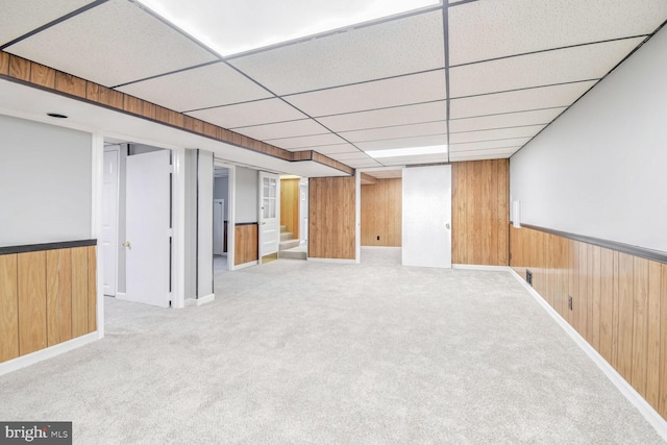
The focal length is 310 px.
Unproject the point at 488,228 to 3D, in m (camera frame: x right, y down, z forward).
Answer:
(3.14, 0.13, 6.31)

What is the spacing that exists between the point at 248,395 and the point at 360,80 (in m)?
2.31

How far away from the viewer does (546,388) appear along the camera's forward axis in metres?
2.10

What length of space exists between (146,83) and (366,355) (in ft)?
8.99

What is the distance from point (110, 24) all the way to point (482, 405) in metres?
2.98

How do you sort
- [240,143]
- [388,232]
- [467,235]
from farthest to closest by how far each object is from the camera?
[388,232]
[467,235]
[240,143]

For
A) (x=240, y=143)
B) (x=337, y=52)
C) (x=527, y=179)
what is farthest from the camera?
(x=527, y=179)

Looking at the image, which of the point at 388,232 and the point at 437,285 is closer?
the point at 437,285

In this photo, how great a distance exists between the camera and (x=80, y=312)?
2898mm

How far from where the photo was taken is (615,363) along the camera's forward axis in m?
2.19

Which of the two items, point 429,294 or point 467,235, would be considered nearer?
point 429,294

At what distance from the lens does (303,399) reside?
1.99 meters

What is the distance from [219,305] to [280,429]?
2.59 metres

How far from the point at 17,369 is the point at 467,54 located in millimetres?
3964

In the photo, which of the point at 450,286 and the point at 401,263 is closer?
the point at 450,286

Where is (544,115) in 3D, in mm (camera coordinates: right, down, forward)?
(2199, -1119, 3244)

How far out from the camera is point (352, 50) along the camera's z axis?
1.87 meters

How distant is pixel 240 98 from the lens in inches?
105

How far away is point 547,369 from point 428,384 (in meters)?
0.97

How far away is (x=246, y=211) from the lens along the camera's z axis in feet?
23.4

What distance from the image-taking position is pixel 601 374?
227 centimetres

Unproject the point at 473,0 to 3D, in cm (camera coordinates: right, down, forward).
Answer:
(65, -103, 144)

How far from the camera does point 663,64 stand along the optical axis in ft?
5.62
